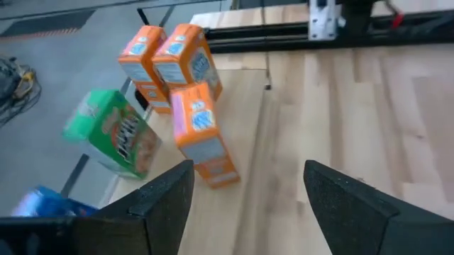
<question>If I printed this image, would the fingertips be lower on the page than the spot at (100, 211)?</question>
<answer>no</answer>
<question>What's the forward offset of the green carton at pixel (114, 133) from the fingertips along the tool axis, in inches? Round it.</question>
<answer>6 inches</answer>
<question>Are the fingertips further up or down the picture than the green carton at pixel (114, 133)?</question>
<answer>down</answer>
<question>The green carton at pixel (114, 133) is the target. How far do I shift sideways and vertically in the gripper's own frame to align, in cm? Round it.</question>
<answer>left by 15 centimetres, then down by 4 centimetres</answer>
